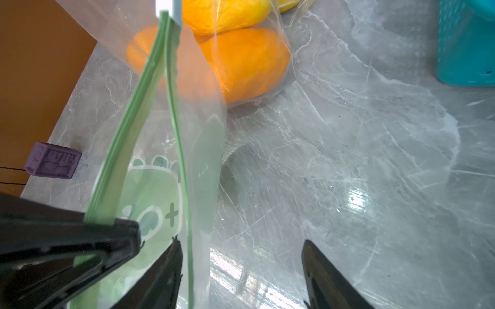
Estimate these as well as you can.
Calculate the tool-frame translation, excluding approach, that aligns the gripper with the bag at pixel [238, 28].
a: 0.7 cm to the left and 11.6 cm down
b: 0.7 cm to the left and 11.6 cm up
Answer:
b: 0.7 cm to the left and 11.6 cm up
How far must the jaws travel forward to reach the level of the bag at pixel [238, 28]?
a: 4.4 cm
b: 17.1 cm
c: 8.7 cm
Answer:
b: 17.1 cm
